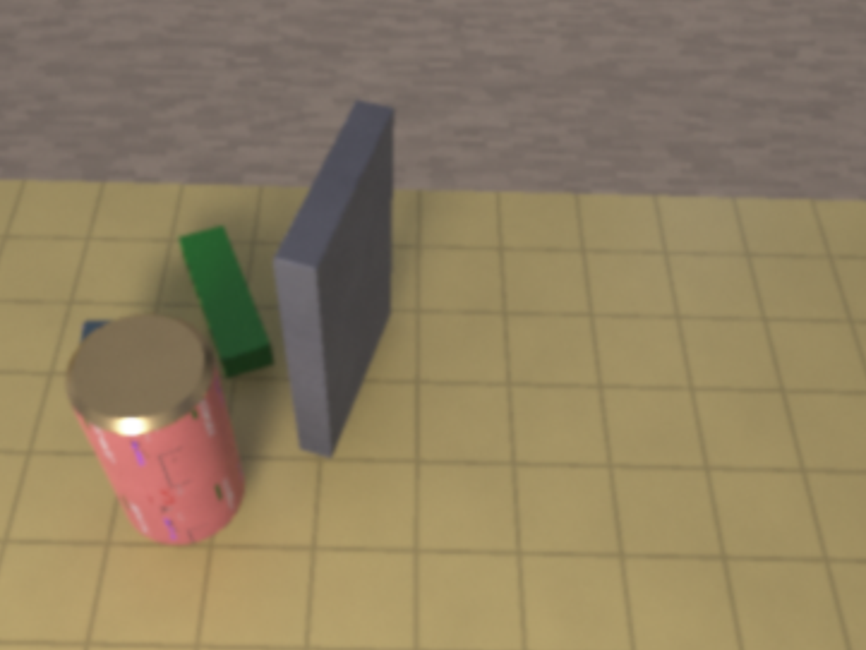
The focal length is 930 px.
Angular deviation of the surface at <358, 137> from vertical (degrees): 90
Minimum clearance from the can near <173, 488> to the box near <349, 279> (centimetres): 3.5
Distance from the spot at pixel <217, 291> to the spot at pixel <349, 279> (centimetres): 14.2
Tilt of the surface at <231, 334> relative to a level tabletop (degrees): 1
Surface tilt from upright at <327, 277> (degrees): 0
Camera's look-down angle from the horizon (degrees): 52
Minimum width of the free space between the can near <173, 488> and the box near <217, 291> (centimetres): 4.6
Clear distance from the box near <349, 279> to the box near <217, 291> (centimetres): 3.6
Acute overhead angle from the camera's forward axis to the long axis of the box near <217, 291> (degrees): 26
